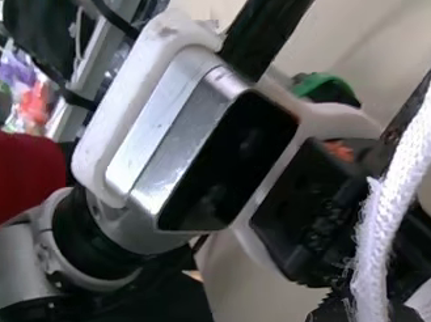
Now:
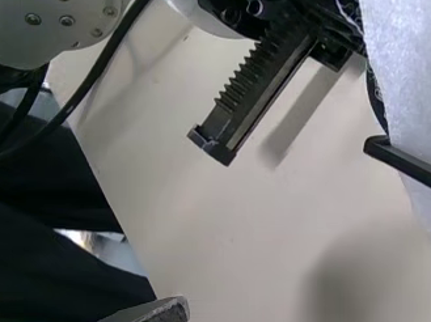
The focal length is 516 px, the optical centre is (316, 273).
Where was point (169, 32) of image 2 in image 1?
hidden
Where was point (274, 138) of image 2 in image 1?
out of view
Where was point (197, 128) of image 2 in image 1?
out of view
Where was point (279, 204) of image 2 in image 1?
out of view
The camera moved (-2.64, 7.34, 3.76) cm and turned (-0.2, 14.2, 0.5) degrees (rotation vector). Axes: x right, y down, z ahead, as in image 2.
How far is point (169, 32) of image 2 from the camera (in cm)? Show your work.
Match in image 1: hidden, so can't triangulate
Depth by eye ≈ 24.1 cm
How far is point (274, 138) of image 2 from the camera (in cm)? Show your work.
Match in image 1: out of view, so can't triangulate
Depth by eye ≈ 17.7 cm
